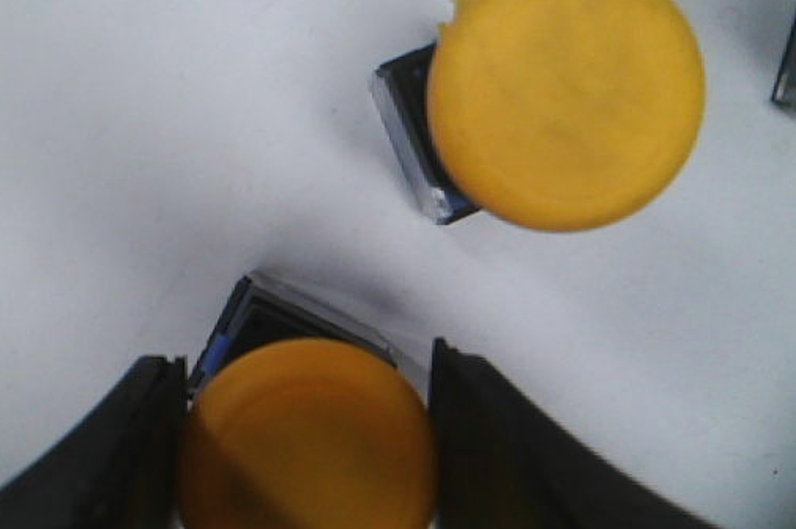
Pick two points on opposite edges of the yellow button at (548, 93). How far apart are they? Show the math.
Real size ~ 3.8 cm
Endpoints: (427, 93), (703, 93)
Apparent size = 703 - 427 = 276 px
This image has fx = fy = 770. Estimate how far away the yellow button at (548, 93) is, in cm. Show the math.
Distance = focal length * real size / apparent size = 770 * 3.8 / 276 = 10.6 cm
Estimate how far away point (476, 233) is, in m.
0.19
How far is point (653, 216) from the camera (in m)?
0.19
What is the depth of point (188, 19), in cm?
17.9
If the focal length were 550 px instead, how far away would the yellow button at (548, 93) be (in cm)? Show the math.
Distance = focal length * real size / apparent size = 550 * 3.8 / 276 = 7.6 cm
